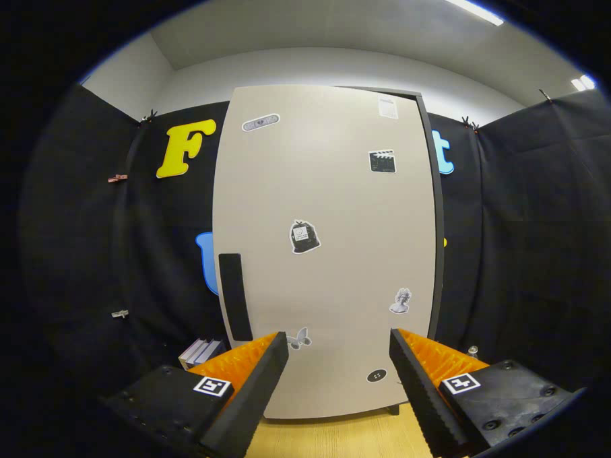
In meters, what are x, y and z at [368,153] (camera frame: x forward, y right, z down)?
(0.314, 0.094, -0.136)

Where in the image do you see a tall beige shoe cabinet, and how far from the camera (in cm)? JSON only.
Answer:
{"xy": [327, 258], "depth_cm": 30.8}

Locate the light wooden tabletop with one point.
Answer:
(334, 437)

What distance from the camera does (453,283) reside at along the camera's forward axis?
2.693 ft

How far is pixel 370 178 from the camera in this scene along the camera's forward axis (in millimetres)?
314

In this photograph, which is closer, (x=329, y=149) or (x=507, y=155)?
(x=329, y=149)

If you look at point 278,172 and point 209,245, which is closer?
point 278,172

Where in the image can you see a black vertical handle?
(234,296)

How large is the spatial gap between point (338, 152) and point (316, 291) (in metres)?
0.236

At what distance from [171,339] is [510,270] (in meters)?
1.593

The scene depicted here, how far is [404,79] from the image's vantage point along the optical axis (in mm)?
860

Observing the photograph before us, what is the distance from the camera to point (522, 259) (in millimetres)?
569

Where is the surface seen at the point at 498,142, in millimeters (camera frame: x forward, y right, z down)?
(663, 882, -504)

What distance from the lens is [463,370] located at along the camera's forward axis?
65 millimetres

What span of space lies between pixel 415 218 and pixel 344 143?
175mm

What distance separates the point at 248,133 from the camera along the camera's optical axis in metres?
0.293

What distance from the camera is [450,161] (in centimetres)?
81.2

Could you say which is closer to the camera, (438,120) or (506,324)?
(506,324)

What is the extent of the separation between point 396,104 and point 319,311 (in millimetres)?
431

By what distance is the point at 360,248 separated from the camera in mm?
311
